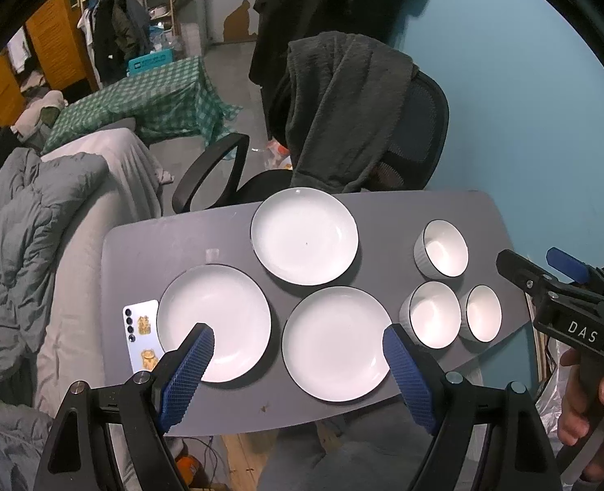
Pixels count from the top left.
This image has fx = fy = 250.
The small bowl at pixel x=482, y=314 closer than the phone at pixel x=140, y=334? Yes or no? -> No
Let me check the distance from the grey counter at pixel x=380, y=204 to the phone at pixel x=140, y=334. Reply in plain English. -> Just about 536 mm.
Do you think pixel x=145, y=270 or the grey counter at pixel x=380, y=204 is closer to the camera? Reply in plain English. -> Pixel x=145, y=270, by the look of it.
Any idea how far pixel x=380, y=115 is from the small bowl at pixel x=482, y=314? Reply in plain English. -> About 541 mm.
